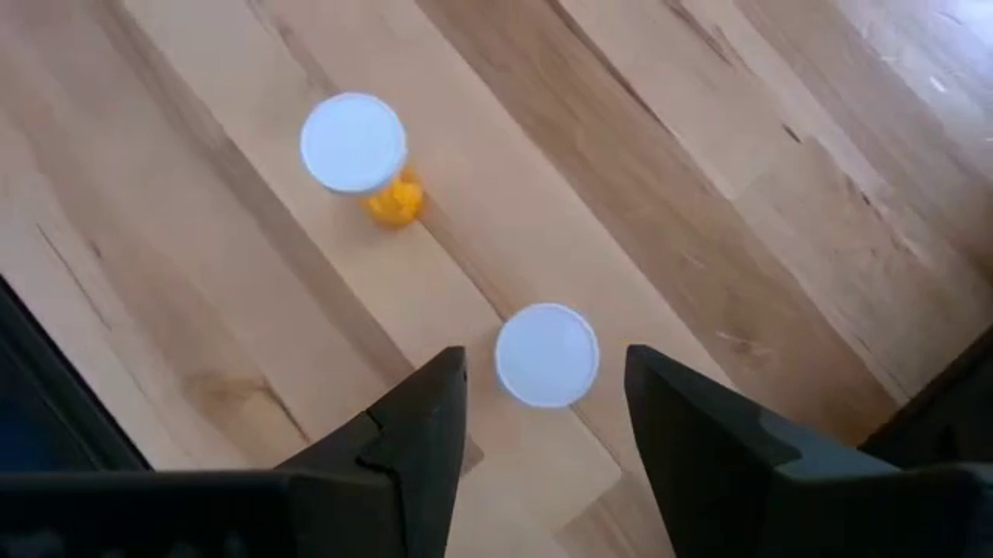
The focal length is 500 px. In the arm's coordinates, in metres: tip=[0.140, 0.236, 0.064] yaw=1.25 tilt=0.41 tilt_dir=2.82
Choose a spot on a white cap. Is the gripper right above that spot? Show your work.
White cap: at (352, 137)
Where the gripper would land: (551, 359)
Error right in the image ~ -0.050 m
Error up in the image ~ 0.055 m
Image right, in the arm's axes = (cos(yaw), sin(yaw)) = (cos(1.25), sin(1.25)) = (0.315, 0.949)
Image up, in the arm's axes = (-sin(yaw), cos(yaw)) = (-0.949, 0.315)
Move = error right * image right + error up * image up = -0.050 * (0.315, 0.949) + 0.055 * (-0.949, 0.315) = (-0.068, -0.030) m
Target = tip + move = (0.140, 0.236) + (-0.068, -0.030) = (0.072, 0.206) m
Length of the move = sqrt((-0.068)**2 + (-0.030)**2) = 0.074 m
Lined up (within 0.02 m)? 0.074 >= 0.02, so no
